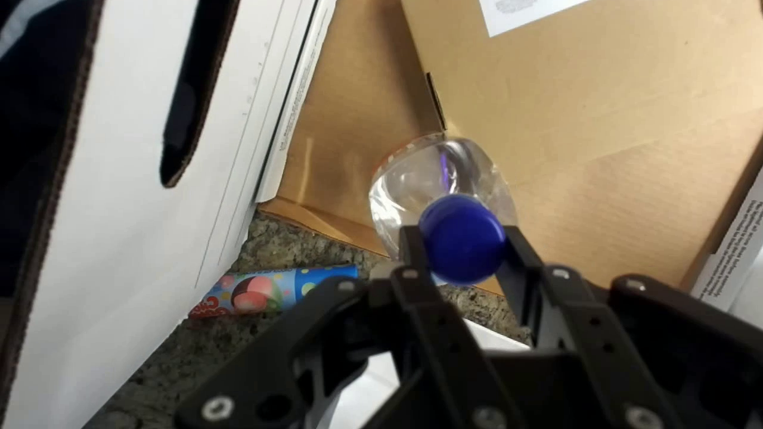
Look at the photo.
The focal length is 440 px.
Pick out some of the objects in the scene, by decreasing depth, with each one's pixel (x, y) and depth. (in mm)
colorful candy tube: [233, 294]; 354 mm
brown cardboard box: [625, 136]; 325 mm
white cardboard box: [127, 255]; 153 mm

